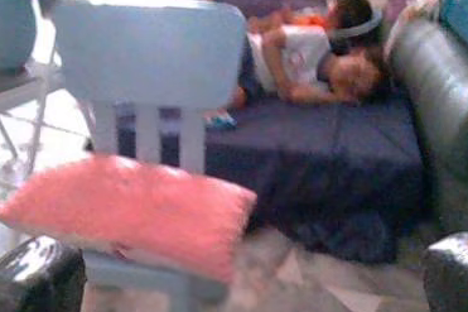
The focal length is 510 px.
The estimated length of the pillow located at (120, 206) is 0.402 m.
